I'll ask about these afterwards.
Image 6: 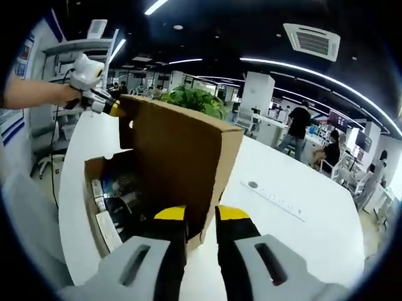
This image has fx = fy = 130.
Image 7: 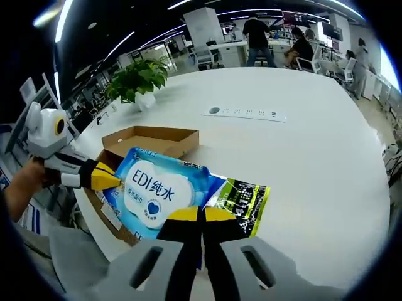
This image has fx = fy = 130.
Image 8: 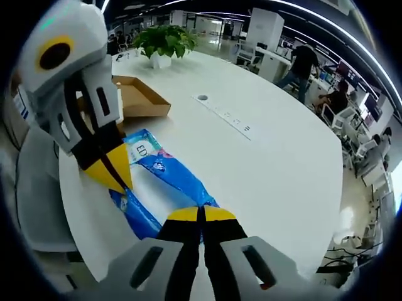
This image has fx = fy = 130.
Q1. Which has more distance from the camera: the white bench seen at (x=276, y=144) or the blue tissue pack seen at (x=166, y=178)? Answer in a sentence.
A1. The white bench is further away.

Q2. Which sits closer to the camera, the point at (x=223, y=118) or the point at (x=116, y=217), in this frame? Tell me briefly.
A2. The point at (x=116, y=217), by the look of it.

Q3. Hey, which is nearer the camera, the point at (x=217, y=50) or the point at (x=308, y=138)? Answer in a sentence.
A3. The point at (x=308, y=138) is closest.

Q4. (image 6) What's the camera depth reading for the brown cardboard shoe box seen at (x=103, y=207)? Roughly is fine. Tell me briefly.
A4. 0.2 m, roughly.

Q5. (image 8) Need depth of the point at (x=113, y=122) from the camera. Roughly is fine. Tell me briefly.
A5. 0.1 m, roughly.

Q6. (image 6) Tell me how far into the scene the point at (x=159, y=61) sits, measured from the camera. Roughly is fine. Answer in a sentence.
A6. It's 5.2 m away.

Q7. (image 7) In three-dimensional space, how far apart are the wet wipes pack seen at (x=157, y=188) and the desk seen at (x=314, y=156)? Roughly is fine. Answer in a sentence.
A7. They're about 0.3 m apart.

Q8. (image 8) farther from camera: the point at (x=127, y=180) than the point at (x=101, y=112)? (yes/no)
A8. Yes

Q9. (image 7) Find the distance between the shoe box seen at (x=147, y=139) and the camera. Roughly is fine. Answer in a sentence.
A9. The shoe box seen at (x=147, y=139) sits about 0.4 m away.

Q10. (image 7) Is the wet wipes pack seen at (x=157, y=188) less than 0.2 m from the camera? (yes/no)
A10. Yes

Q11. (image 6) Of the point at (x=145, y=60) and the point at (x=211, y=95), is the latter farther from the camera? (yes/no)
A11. No

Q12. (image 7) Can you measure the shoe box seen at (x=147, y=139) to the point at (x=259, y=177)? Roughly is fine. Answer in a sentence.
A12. I get 0.4 m.

